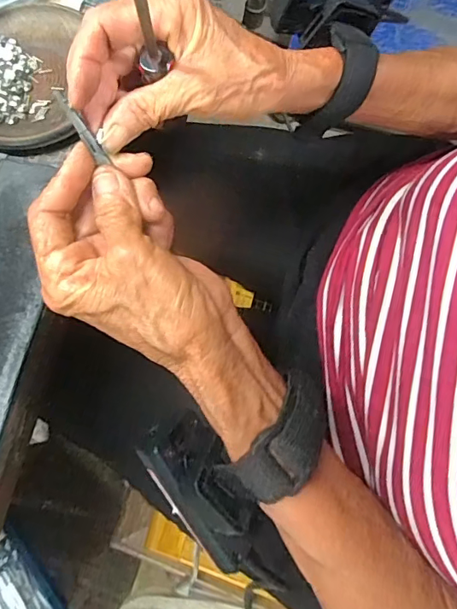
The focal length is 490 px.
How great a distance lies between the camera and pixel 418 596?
9.84 inches

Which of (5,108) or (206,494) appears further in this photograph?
(5,108)

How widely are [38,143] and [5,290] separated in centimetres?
9.5

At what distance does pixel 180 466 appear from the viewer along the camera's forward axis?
256mm

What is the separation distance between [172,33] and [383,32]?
0.894 m

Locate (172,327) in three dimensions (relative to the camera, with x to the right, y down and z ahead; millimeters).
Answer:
(-25, 7, 212)

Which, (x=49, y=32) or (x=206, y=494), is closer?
(x=206, y=494)

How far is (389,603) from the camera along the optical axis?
0.801 feet

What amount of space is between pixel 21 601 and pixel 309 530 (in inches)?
27.21

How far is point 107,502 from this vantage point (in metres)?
0.900

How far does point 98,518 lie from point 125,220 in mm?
779

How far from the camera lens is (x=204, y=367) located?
219 millimetres

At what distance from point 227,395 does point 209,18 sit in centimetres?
17.2

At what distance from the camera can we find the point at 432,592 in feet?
0.840

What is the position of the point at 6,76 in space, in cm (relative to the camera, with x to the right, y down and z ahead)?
(-15.0, -15.3, 29.0)

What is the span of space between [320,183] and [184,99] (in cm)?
21.1

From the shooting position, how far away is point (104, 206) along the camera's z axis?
22.7cm

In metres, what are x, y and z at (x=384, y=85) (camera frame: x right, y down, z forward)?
(0.090, -0.129, 0.274)

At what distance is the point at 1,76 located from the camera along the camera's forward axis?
290 millimetres

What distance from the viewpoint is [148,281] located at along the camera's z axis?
208 mm
